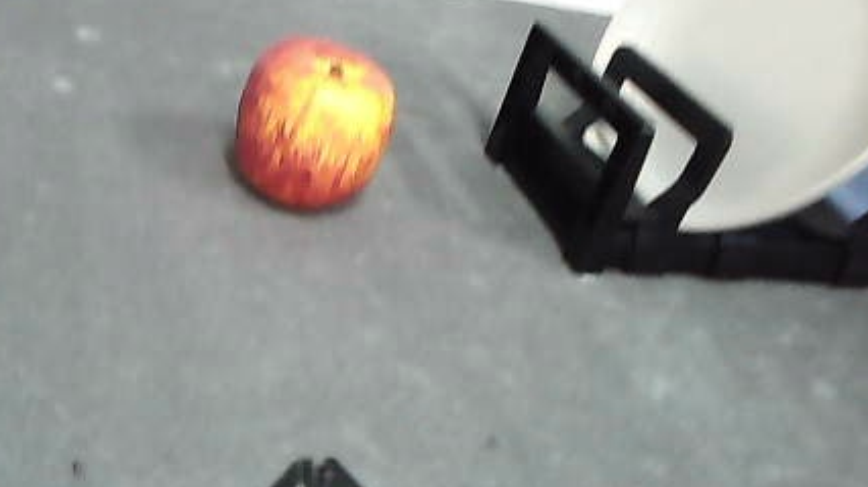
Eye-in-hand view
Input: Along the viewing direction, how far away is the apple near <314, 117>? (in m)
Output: Approx. 0.393 m
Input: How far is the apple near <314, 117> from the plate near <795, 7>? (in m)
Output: Approx. 0.274 m
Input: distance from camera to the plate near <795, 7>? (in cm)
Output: Approx. 48.1 cm
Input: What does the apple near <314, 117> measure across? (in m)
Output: Approx. 0.066 m
